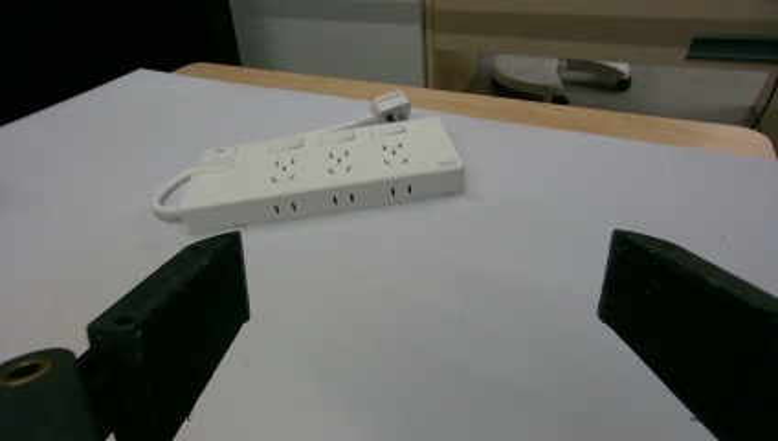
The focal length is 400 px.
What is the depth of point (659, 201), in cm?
28.3
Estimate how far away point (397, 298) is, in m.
0.238
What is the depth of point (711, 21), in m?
1.140
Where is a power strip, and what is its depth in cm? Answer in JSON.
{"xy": [342, 169], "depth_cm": 30.6}
